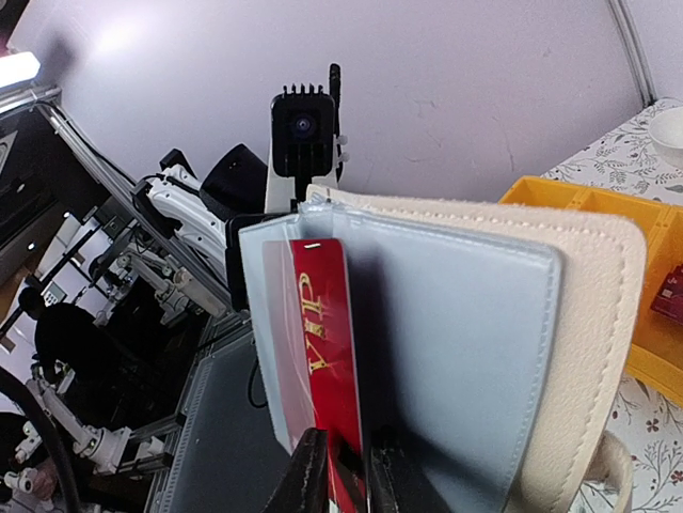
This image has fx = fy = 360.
> What's the straight distance from the spot at pixel <593, 51> over to the red card located at <326, 342>?
~762 millimeters
> does the red card located at <326, 342> sit closer to the lens than the spot at pixel <233, 139> does
(yes/no)
yes
> How much farther than the card holder located at <470, 354> is the spot at pixel <487, 157> from the camera?
~580 millimeters
> What's the camera's distance to the spot at pixel <307, 308>?
~86 millimeters
> I want to know how far the spot at pixel <115, 173> is from the camera.
~647 millimeters
> How far does the spot at pixel <593, 51> lie from the point of view of this shot?
~507 millimeters
